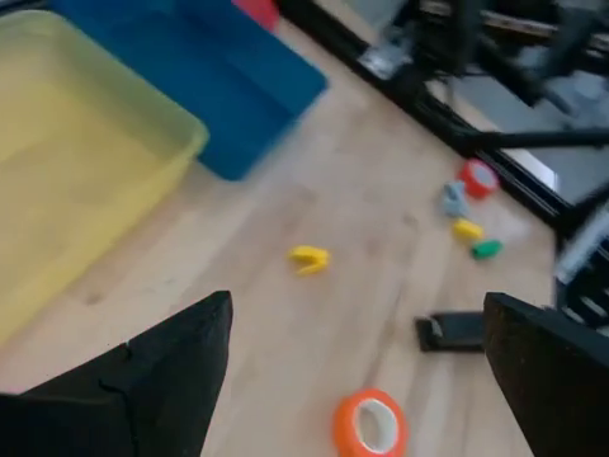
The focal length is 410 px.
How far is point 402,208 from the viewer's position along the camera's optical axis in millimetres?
548

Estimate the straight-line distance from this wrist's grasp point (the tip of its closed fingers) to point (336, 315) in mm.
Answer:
316

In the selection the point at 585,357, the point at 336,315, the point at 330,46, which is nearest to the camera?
the point at 585,357

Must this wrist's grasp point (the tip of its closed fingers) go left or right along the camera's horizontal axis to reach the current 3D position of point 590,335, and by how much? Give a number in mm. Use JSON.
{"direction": "right", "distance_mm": 41}

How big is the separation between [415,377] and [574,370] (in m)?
0.376

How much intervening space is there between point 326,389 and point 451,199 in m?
0.337

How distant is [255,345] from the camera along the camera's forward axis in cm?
36.4

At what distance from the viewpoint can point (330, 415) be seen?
359 mm

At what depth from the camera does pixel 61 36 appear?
0.380m

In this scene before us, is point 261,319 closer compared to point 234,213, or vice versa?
point 261,319

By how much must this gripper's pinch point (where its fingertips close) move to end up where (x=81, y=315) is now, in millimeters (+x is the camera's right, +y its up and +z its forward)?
(-184, -46, 208)

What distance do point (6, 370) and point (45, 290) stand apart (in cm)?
5.8

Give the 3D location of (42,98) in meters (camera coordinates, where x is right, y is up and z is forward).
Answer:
(-0.251, 0.125, 0.399)

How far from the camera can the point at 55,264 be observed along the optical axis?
27.0cm

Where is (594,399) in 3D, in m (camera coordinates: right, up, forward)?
(0.048, -0.029, 0.066)

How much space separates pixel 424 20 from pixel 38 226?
41.1cm

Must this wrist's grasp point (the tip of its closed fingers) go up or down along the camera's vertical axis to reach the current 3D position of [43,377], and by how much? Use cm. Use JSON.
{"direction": "down", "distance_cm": 8.3}

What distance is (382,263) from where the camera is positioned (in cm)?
48.1

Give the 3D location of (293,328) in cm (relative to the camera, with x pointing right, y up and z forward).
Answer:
(-1.0, -9.4, 38.9)

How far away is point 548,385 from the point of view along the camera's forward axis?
7.8 cm

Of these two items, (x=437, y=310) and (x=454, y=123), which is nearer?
(x=437, y=310)

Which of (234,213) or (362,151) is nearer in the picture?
(234,213)

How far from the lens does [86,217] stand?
0.358 meters

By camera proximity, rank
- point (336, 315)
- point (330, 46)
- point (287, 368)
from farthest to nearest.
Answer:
point (330, 46), point (336, 315), point (287, 368)

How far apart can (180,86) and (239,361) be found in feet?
1.062

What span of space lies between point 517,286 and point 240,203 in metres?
0.405

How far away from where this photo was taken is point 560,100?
87.8 cm
